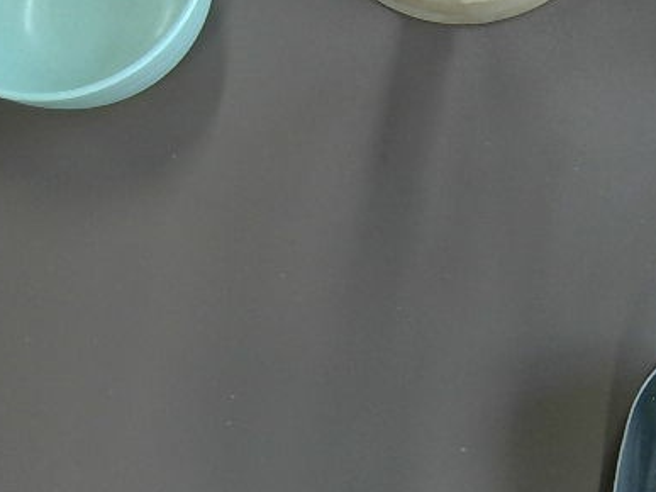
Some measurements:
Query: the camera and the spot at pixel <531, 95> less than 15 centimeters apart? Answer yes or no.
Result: No
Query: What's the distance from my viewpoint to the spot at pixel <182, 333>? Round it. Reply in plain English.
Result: Looking through the camera, the spot at pixel <182, 333> is about 37 centimeters away.
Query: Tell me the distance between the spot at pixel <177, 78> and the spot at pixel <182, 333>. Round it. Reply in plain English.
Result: Straight-line distance, the spot at pixel <177, 78> to the spot at pixel <182, 333>: 12 centimeters.
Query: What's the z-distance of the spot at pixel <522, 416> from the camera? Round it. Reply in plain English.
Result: In camera coordinates, the spot at pixel <522, 416> has a depth of 34 centimeters.
